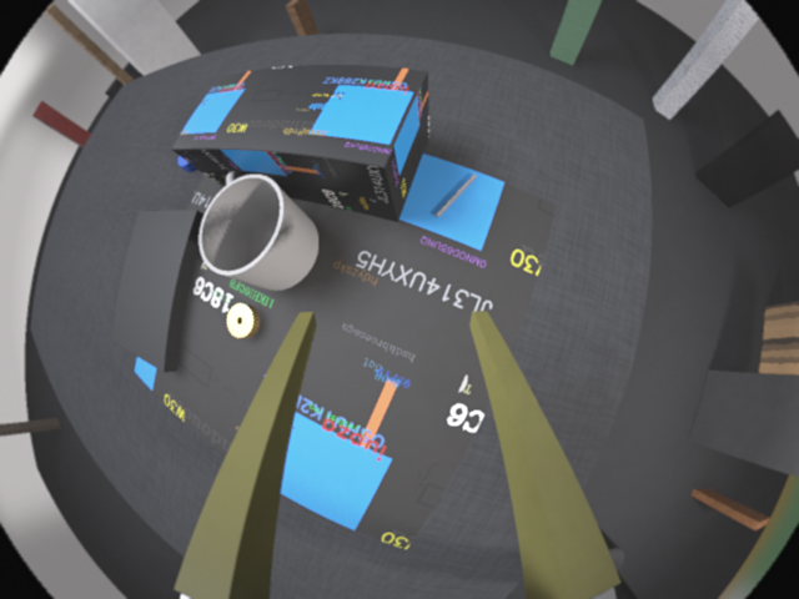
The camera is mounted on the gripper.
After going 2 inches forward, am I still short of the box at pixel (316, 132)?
yes

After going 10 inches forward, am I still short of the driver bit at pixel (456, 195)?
no

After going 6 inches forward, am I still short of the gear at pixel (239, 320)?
no

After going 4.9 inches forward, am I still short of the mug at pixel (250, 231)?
yes

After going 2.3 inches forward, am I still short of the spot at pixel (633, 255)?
yes

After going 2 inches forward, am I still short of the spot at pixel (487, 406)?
no

